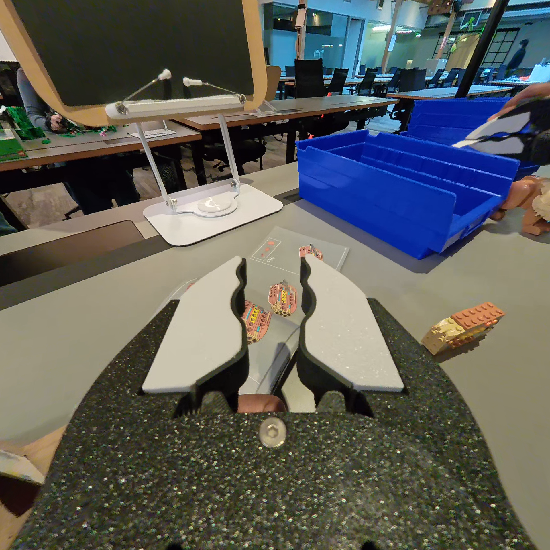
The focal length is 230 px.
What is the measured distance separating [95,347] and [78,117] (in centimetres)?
28.9

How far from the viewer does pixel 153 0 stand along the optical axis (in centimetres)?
29.9

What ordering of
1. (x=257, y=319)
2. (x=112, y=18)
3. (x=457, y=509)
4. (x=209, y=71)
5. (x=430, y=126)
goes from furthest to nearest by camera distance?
(x=430, y=126), (x=209, y=71), (x=112, y=18), (x=257, y=319), (x=457, y=509)

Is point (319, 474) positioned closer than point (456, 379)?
Yes

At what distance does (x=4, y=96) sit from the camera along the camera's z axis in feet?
6.295

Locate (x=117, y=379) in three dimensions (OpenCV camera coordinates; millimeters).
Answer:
(-44, 29, 64)

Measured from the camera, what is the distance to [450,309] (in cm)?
26.6

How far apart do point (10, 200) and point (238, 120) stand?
254.8 cm

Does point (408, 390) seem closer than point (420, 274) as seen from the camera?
Yes

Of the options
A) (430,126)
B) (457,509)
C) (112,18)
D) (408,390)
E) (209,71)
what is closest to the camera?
(457,509)

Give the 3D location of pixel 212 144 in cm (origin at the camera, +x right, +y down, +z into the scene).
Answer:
(-53.7, -111.6, 196.9)

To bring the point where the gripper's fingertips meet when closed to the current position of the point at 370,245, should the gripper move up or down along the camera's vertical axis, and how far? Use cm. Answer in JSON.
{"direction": "up", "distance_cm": 3.7}

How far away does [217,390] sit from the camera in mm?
69

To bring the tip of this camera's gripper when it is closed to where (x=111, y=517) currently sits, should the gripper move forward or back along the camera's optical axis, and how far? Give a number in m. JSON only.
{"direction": "back", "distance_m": 0.105}

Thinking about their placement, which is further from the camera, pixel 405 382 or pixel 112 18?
pixel 112 18

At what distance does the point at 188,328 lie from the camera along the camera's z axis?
80 mm

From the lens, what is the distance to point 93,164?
136.1 cm

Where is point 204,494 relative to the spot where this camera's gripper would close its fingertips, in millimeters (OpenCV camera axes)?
(-12, 49, -103)

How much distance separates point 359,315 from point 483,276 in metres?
0.333

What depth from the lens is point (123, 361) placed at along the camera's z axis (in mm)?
69

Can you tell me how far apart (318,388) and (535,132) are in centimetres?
59.1

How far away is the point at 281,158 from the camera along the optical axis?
344.4cm

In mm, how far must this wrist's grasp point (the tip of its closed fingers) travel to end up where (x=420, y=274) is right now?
257

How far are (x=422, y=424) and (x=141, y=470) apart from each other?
61 millimetres

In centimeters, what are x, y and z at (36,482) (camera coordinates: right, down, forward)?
(-14.1, 12.2, 13.6)

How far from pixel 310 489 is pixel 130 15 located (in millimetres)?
481

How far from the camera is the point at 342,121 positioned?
7.577 feet
